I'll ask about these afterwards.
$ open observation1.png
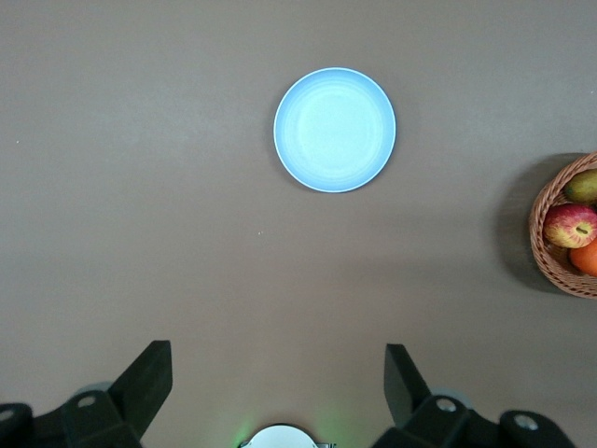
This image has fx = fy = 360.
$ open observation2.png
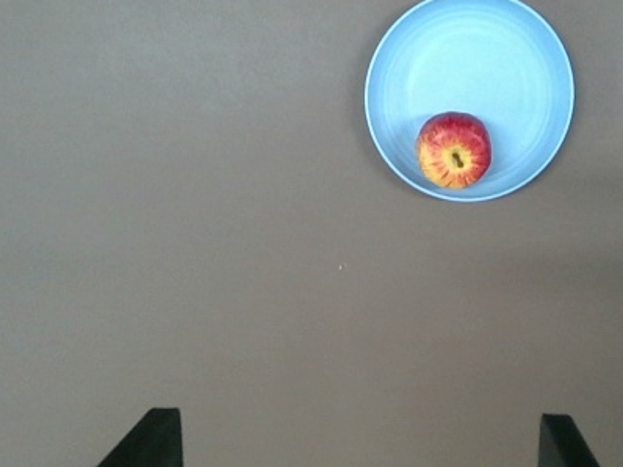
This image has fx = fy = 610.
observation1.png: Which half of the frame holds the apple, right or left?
right
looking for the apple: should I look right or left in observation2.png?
right
